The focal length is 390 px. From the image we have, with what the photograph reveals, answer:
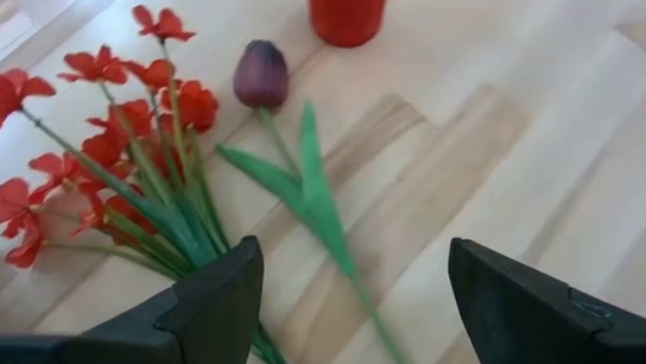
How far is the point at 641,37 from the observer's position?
10.53 inches

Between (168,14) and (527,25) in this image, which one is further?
(527,25)

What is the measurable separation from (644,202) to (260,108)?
0.248m

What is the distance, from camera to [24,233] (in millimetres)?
234

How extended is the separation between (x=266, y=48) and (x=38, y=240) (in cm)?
18.1

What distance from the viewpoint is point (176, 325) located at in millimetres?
60

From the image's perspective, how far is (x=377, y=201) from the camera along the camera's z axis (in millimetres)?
242

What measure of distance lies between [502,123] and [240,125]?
174mm

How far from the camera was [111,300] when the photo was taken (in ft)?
0.750

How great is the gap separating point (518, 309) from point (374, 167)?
0.176 m

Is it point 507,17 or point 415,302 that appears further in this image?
point 507,17

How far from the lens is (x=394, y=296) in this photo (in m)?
0.226

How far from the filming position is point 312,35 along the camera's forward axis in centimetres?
27.4

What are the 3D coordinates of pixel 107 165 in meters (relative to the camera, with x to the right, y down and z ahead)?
(-0.121, -0.009, 0.214)

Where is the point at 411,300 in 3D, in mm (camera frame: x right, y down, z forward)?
(52, 70, 225)

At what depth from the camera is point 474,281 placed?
0.091 m

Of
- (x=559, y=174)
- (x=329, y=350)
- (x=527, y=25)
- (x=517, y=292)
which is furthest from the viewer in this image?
(x=527, y=25)

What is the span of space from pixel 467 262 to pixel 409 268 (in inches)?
5.52

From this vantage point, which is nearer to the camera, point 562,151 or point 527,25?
point 562,151

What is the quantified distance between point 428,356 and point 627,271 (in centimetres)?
13.1

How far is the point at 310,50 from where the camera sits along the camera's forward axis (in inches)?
10.65

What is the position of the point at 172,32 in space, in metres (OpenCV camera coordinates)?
(-0.087, -0.086, 0.222)

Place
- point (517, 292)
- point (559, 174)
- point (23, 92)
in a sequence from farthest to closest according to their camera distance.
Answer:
point (559, 174) > point (23, 92) > point (517, 292)
